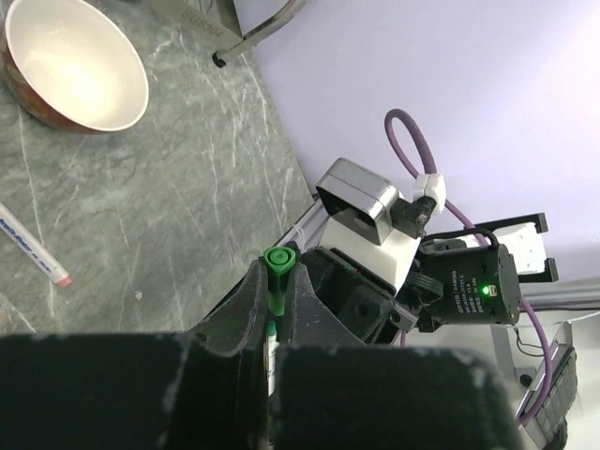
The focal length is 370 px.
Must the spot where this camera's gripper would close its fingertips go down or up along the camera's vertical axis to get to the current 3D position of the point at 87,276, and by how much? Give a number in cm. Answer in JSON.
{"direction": "down", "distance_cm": 2.7}

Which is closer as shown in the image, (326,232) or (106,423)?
(106,423)

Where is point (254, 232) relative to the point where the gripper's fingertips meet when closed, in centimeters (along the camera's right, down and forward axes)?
(-6.0, -0.9, 40.3)

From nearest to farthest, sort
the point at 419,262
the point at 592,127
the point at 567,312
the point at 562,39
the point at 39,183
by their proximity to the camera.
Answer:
1. the point at 419,262
2. the point at 39,183
3. the point at 562,39
4. the point at 592,127
5. the point at 567,312

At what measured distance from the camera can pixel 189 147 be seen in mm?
472

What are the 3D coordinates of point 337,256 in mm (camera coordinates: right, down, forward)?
(24, 18, 229)

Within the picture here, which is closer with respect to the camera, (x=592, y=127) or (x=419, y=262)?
(x=419, y=262)

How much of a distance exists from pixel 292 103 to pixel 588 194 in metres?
0.54

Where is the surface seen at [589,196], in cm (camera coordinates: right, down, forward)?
(48.5, -5.2, 60.6)

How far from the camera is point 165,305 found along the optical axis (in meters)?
0.40

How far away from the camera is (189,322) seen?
419mm

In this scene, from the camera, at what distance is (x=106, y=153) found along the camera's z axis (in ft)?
1.22

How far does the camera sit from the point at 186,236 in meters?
0.44

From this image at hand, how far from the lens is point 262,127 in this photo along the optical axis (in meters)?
0.63

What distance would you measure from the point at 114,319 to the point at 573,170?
0.70 m

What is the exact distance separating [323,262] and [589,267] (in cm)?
67.3

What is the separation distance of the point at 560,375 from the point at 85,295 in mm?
650

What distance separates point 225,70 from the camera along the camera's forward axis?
57.0 cm

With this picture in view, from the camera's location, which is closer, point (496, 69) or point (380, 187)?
point (380, 187)

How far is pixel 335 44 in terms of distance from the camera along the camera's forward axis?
641 mm

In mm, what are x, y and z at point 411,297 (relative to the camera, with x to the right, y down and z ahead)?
(80, 50, 259)

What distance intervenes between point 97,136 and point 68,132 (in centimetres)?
2.8

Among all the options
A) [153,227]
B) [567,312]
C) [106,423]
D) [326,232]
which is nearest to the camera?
[106,423]

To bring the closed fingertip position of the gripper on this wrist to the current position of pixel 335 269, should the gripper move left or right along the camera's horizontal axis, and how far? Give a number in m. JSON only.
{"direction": "right", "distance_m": 0.028}

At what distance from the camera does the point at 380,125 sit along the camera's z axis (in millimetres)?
674

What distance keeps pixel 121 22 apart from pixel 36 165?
0.695ft

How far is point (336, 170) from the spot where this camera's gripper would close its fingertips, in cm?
7.7
